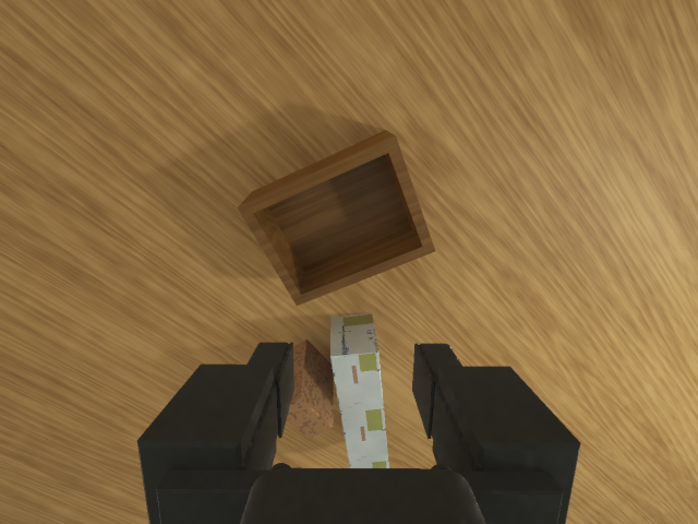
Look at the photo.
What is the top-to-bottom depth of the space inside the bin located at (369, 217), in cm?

roughly 3 centimeters

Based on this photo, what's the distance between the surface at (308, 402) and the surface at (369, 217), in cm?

roughly 15 centimeters

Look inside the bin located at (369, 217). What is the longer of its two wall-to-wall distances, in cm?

roughly 9 centimeters

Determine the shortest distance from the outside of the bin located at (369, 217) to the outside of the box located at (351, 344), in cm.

roughly 5 centimeters

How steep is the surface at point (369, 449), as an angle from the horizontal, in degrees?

roughly 0°

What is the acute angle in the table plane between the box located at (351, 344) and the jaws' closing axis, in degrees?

roughly 83°

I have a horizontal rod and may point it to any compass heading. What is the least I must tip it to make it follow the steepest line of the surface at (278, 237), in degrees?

roughly 89°

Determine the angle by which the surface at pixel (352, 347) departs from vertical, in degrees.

roughly 0°

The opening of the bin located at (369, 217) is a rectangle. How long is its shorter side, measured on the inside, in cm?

roughly 7 centimeters

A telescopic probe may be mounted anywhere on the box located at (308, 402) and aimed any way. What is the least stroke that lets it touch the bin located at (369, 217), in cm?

roughly 6 centimeters

